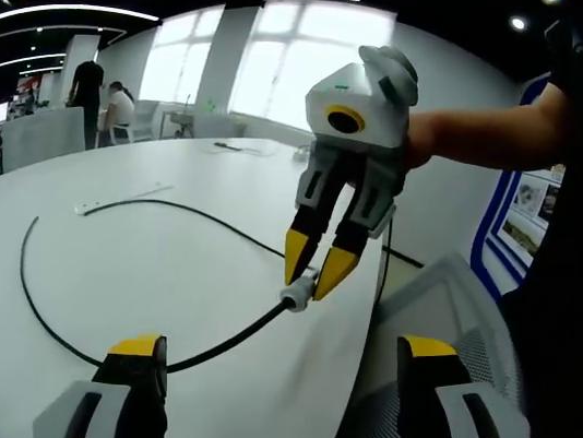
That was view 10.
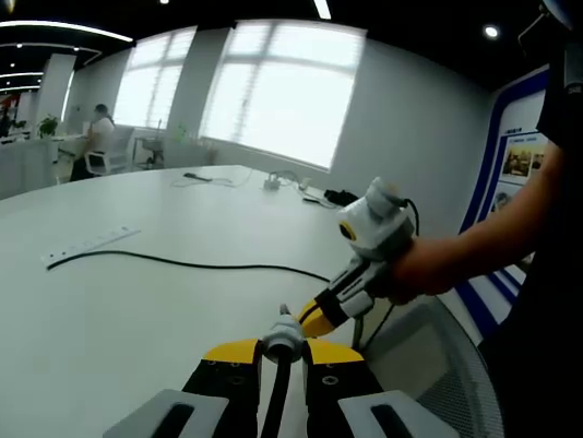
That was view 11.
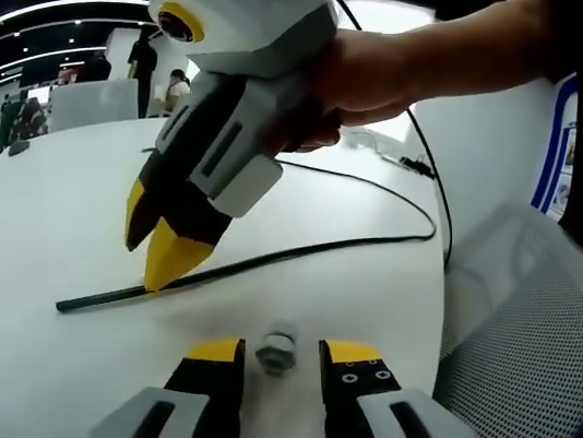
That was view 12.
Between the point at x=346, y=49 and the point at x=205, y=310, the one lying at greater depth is the point at x=205, y=310.
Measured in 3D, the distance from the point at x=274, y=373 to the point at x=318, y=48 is 17 cm.
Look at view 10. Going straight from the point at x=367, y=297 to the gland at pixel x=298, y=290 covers 27 cm.
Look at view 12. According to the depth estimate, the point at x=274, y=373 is 11 cm from the camera.
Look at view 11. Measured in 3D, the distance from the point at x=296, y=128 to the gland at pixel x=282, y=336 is 256 cm.
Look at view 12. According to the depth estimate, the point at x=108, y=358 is 8 cm from the camera.
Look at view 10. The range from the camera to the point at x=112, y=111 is 222 cm.
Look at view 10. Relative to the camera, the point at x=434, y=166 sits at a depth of 194 cm.
